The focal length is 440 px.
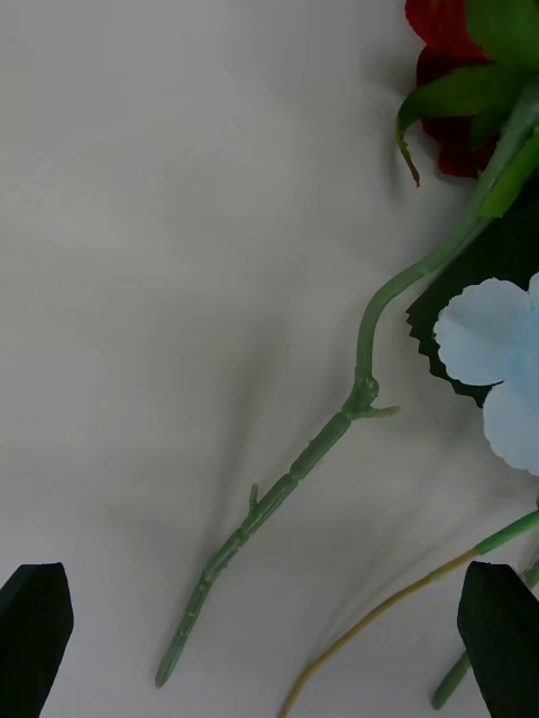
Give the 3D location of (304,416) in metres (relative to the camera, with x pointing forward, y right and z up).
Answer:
(0.159, 0.014, -0.021)

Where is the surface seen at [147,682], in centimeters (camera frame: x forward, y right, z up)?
(19.5, -5.3, -14.5)

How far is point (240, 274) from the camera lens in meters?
0.137

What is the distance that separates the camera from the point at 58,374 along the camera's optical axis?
0.139m

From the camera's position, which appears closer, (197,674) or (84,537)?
(84,537)

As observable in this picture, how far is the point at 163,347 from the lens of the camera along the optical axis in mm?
142

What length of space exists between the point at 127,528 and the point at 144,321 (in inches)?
3.19

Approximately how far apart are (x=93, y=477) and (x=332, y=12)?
6.31 inches

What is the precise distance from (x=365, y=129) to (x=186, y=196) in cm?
5.6

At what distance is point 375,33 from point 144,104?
6.6 cm

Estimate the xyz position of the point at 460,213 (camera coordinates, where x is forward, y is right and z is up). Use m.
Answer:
(0.141, 0.063, 0.047)

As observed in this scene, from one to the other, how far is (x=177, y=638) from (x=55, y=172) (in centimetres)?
18.5

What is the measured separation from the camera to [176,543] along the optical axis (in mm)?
170

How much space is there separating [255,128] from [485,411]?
9.6 centimetres

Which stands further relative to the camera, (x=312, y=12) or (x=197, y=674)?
(x=197, y=674)

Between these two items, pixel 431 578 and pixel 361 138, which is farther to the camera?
pixel 431 578

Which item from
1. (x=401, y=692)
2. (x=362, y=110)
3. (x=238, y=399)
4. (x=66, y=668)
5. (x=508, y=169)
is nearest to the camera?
(x=508, y=169)

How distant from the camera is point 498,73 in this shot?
99 millimetres

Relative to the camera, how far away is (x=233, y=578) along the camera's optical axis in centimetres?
18.0

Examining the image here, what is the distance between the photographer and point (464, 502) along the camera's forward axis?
186 millimetres

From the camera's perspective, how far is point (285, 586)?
7.36 inches

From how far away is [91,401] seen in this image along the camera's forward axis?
0.144 m

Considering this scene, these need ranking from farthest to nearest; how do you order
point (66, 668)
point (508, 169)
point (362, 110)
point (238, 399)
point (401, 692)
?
point (401, 692)
point (66, 668)
point (238, 399)
point (362, 110)
point (508, 169)
